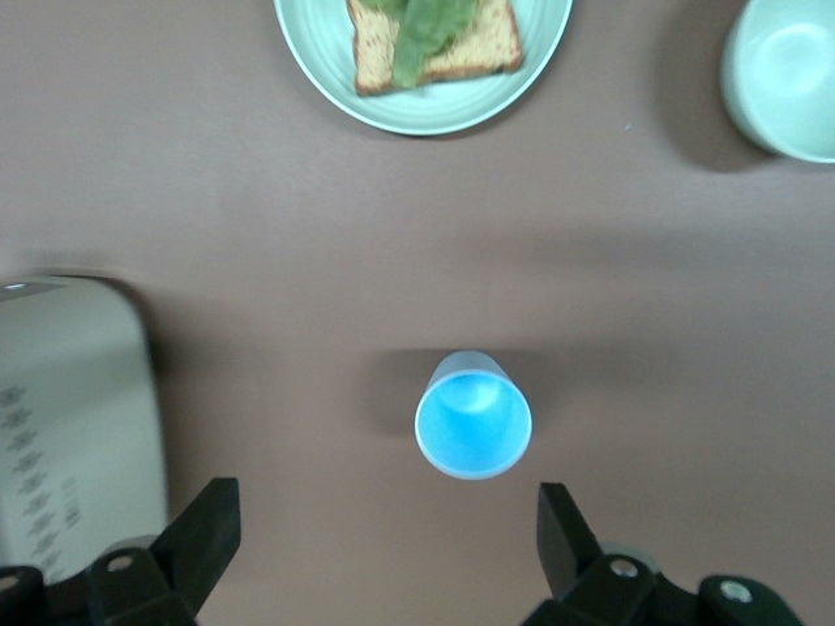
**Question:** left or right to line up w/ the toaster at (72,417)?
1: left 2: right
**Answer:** 1

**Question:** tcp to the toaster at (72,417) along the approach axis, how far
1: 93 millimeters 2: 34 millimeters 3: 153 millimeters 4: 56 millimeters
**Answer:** 3

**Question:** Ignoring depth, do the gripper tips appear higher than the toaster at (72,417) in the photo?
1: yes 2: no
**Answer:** 2

